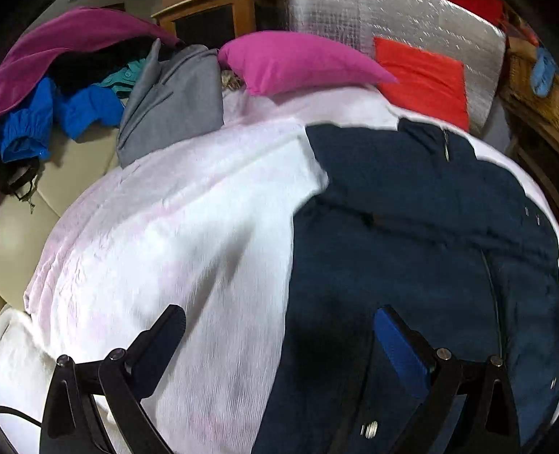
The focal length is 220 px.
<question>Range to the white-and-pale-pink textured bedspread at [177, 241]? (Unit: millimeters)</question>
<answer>244</answer>
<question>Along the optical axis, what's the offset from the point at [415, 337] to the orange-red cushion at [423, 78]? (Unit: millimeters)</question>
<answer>516</answer>
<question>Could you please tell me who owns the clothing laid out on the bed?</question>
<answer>Sorry, the photo can't tell me that.</answer>
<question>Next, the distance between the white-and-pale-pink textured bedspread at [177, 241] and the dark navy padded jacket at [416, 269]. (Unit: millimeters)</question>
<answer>262</answer>
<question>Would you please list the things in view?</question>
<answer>Dark garment, pale bedspread, pink pillow, red cushion, assorted clothes, gripper fingers.</answer>
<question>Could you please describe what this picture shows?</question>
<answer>A dark garment is spread out on a pale bedspread, with cushions and other fabrics behind it and two dark gripper fingers in the foreground.</answer>
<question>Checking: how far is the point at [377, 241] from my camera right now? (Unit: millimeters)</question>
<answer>214</answer>
